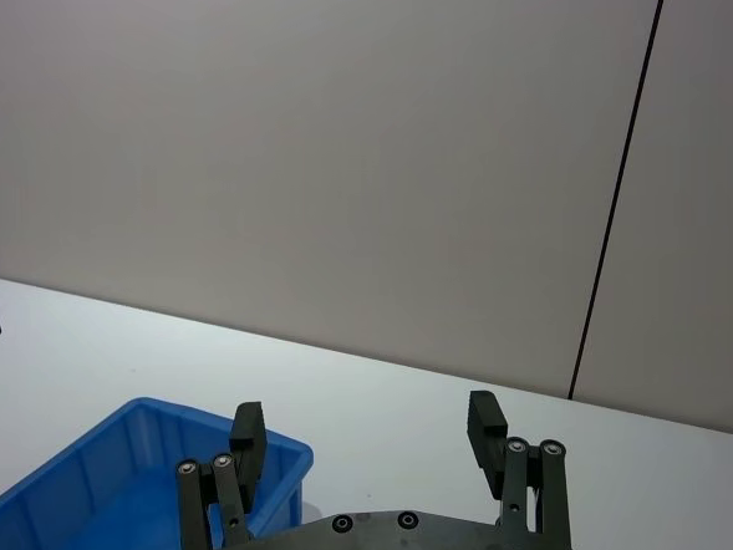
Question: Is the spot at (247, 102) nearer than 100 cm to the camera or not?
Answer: yes

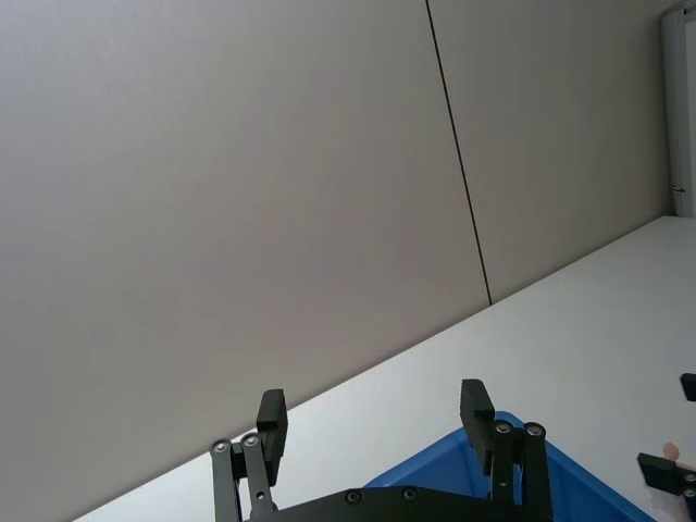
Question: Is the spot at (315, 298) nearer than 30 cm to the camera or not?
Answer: no

